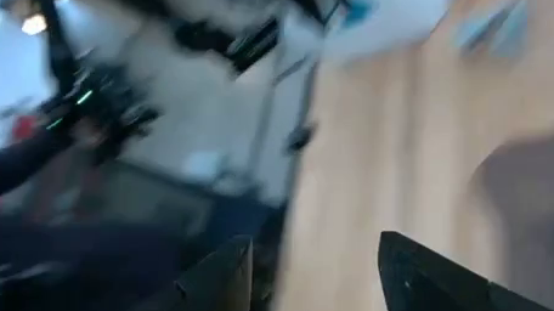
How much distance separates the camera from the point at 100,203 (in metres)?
1.27

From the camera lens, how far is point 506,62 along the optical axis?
1.077ft

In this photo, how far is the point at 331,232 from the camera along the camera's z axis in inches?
16.52

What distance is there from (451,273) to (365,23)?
380 mm

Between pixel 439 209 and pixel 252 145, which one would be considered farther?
pixel 252 145

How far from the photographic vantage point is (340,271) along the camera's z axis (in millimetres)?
385

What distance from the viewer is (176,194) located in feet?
4.55

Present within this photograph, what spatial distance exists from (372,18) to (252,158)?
2.24 meters

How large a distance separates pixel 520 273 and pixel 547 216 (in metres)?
0.04

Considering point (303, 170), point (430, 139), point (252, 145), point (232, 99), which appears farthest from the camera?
point (232, 99)

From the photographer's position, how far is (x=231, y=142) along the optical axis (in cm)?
298.5

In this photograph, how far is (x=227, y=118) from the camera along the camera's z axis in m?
3.26

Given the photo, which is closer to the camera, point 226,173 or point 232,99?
point 226,173

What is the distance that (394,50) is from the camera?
1.493ft

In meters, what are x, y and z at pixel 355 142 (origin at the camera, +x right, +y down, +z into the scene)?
(0.089, -0.014, 0.446)

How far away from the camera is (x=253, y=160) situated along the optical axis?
2.59m

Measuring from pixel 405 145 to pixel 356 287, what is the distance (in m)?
0.14

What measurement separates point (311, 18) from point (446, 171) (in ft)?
0.64

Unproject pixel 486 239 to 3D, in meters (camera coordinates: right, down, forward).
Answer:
(0.152, 0.061, 0.280)

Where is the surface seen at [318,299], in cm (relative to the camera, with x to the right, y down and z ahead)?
(4.3, 14.8, 39.4)

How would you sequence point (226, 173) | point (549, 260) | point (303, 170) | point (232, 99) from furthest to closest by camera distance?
point (232, 99), point (226, 173), point (303, 170), point (549, 260)

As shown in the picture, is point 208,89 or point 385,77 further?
point 208,89

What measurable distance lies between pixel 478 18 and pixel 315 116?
23.9 centimetres
